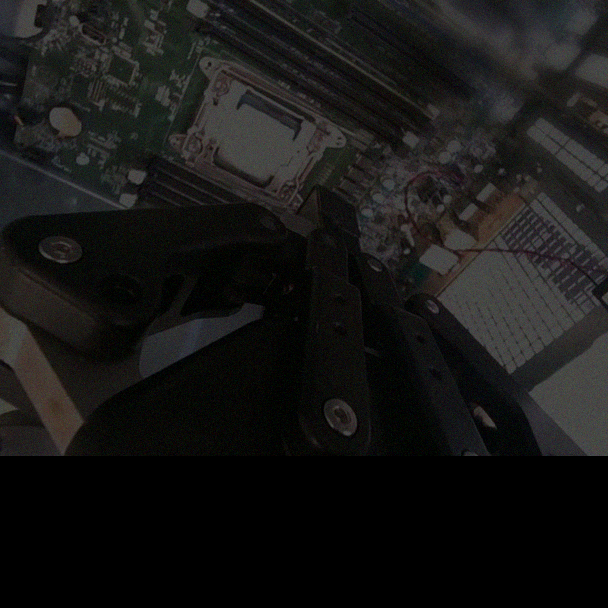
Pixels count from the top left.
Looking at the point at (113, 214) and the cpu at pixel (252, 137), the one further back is the cpu at pixel (252, 137).
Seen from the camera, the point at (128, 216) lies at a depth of 3 in.
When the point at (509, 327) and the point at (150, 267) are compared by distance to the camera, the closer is the point at (150, 267).
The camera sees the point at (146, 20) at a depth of 10 in.
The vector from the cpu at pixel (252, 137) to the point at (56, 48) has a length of 5 in.
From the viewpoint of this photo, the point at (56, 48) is 10 in away.
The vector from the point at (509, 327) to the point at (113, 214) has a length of 9 in.
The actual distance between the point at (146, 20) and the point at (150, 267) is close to 9 in.
